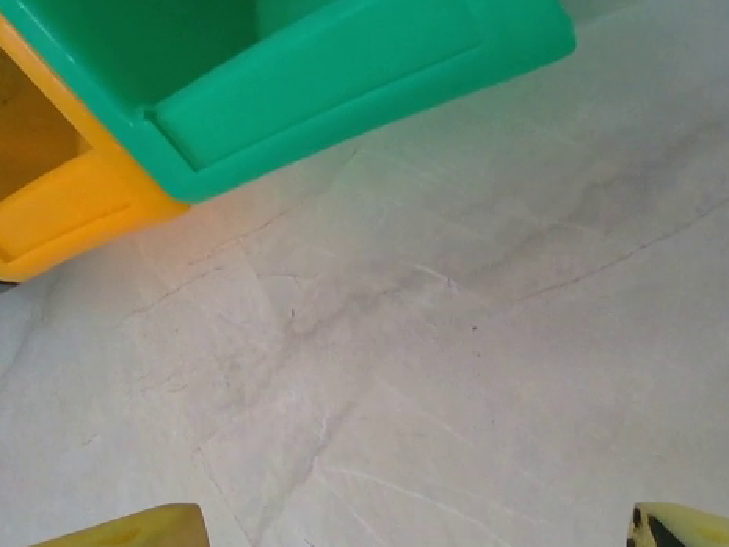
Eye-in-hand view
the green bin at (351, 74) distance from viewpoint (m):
0.138
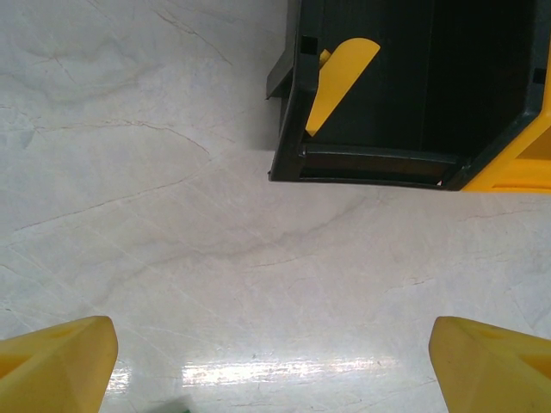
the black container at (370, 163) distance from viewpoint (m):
0.186
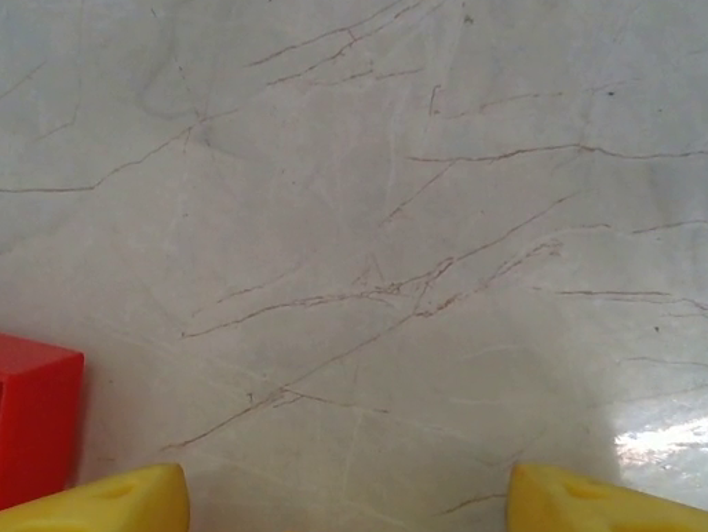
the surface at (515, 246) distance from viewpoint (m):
0.091
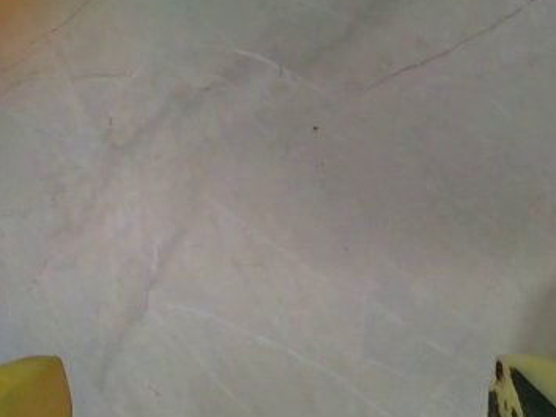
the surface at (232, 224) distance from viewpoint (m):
0.137
